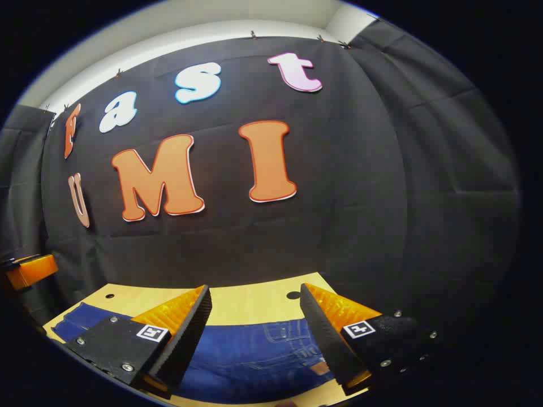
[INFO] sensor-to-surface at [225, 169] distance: 0.57m
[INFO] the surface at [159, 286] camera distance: 0.62m
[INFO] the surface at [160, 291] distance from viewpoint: 0.57m
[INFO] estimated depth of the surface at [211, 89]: 0.51m
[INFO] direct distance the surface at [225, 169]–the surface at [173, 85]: 0.48m
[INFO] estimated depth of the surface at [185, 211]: 0.57m
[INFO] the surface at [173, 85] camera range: 0.49m
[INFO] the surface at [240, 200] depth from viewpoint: 0.59m
